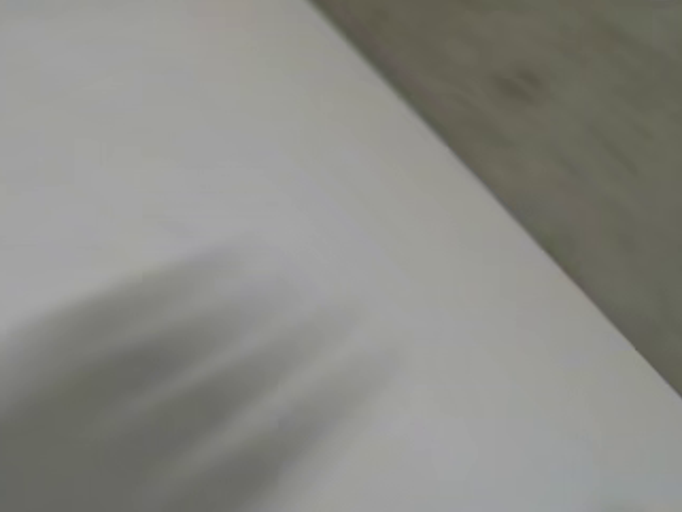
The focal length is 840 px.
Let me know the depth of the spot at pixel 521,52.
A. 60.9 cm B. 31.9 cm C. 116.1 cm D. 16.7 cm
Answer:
A.
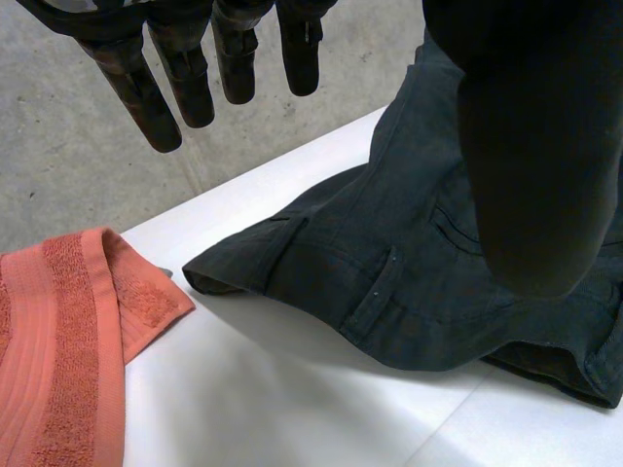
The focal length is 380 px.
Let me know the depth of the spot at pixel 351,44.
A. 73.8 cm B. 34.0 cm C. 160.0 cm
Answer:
A.
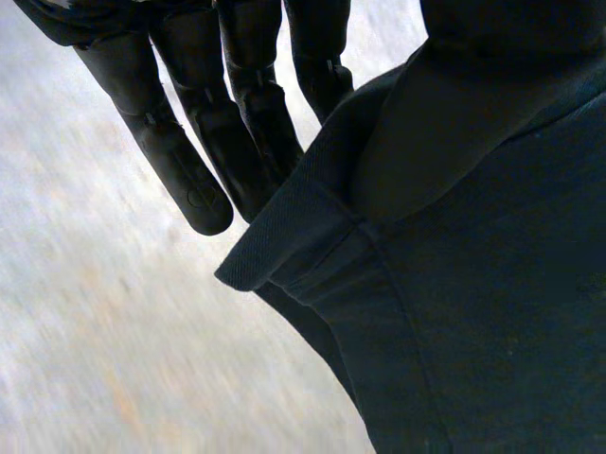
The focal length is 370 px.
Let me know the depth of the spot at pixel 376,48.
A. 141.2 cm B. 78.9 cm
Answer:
B.
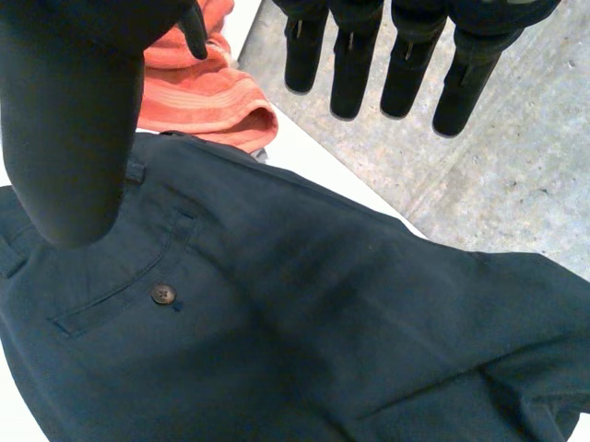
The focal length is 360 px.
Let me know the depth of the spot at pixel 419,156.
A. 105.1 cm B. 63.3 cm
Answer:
B.
